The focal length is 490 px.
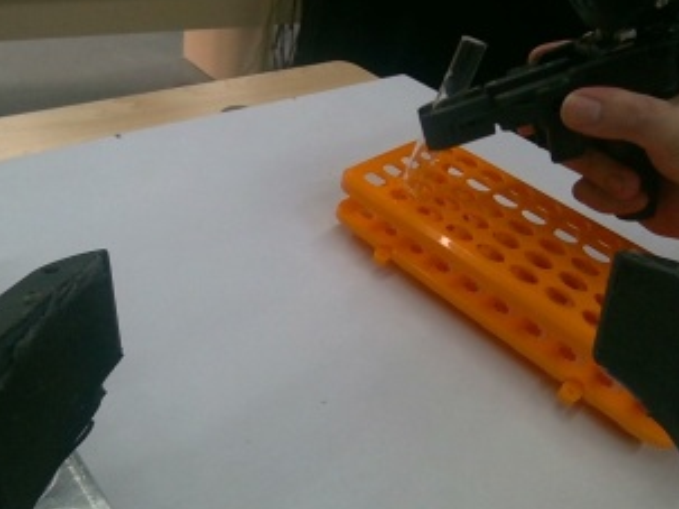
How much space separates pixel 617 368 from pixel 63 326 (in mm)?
95

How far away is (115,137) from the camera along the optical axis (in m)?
0.391

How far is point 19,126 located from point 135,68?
188.6 centimetres

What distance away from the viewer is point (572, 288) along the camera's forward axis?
30.4cm

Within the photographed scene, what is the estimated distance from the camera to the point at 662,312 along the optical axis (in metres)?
0.082

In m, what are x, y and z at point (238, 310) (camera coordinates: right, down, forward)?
(-0.060, 0.033, 0.285)

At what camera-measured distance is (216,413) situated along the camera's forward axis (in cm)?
23.2

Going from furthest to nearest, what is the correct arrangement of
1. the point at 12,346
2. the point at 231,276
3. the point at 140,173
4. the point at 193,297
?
the point at 140,173, the point at 231,276, the point at 193,297, the point at 12,346

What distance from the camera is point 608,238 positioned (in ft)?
1.131

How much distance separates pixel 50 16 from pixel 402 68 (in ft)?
3.325

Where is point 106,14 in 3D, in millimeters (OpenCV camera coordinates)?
(-711, -732, 1431)

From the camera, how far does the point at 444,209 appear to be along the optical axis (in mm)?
328

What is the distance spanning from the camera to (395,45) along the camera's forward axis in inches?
55.34

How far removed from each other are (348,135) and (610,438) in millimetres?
331

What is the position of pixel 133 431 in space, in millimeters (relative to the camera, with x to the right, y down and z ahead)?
(-94, 81, 214)

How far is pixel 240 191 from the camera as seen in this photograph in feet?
1.224

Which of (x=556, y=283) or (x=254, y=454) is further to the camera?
(x=556, y=283)

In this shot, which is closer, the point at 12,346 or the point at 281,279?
the point at 12,346

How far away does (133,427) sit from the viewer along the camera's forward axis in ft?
0.709

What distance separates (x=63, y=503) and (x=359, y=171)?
263mm

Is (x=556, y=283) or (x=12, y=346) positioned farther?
(x=556, y=283)

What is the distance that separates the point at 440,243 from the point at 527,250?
5.7cm

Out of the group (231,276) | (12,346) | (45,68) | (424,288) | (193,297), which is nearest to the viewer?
(12,346)
